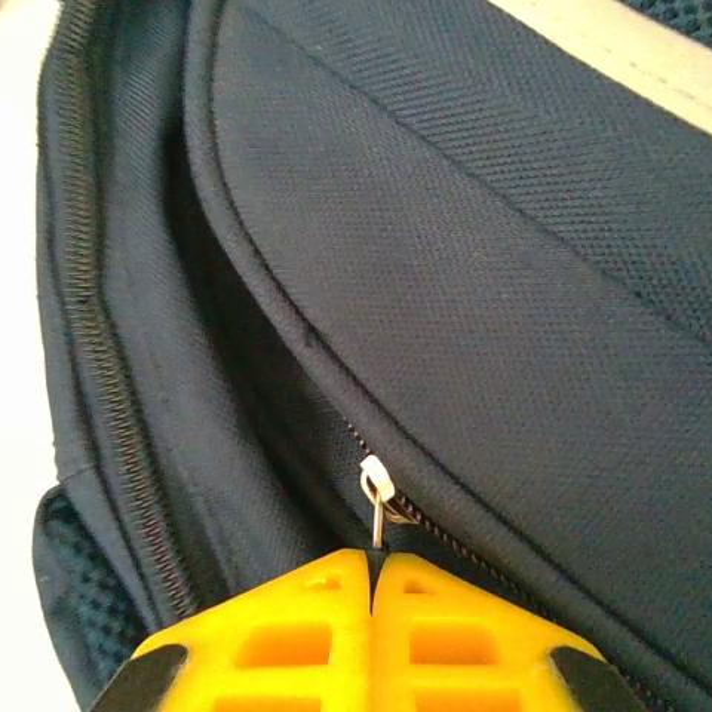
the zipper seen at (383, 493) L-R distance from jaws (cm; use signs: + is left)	-0.1
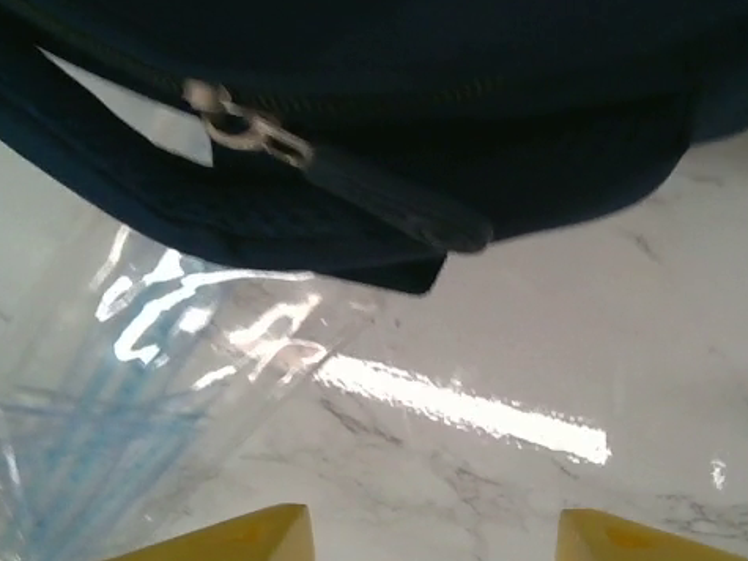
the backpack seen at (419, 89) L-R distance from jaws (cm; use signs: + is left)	0.3
